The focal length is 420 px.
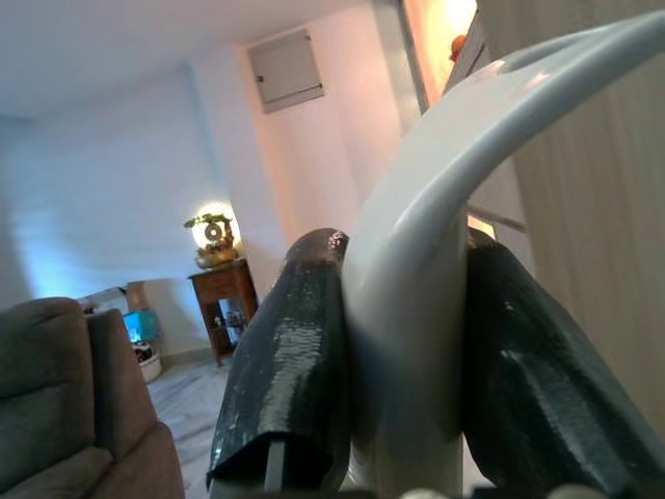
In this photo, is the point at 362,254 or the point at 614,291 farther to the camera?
the point at 614,291

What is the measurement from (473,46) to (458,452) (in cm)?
113.8

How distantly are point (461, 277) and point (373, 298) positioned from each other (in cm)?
1.4

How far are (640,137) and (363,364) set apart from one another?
1.009 meters

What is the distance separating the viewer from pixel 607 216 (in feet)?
2.844

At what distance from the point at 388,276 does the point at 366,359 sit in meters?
0.014

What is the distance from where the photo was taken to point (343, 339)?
0.062 metres

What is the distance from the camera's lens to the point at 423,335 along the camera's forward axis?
2.41 inches

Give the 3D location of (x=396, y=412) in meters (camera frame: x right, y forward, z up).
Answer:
(0.010, 0.066, -0.027)

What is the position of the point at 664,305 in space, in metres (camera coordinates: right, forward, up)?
(0.692, 0.874, -0.131)

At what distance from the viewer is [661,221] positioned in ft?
2.787

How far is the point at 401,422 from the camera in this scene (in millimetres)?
67

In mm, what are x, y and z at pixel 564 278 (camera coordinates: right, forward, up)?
(502, 905, -77)

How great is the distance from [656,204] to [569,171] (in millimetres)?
178

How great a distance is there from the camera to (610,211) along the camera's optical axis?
2.835 ft

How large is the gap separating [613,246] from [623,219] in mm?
59

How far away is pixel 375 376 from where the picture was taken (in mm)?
64

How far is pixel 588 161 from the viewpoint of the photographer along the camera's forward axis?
33.78 inches

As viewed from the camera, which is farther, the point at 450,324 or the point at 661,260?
the point at 661,260

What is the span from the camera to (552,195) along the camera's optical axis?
34.66 inches

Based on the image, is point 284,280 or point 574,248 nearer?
point 284,280
